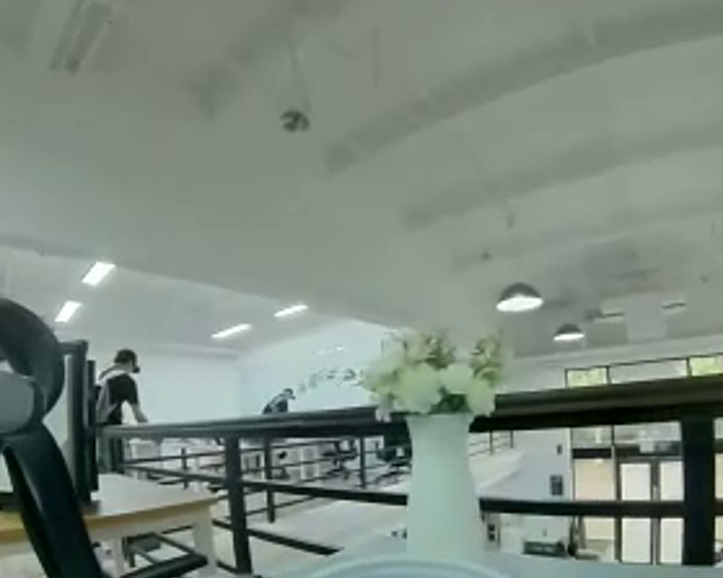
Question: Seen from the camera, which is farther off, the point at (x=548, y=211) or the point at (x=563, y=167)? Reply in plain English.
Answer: The point at (x=548, y=211), by depth.

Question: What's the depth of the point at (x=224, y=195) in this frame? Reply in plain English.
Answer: Around 3.69 metres.

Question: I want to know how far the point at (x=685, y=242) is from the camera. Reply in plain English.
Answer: 4.62 metres, roughly.

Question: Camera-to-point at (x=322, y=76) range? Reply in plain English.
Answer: Approximately 3.21 metres.

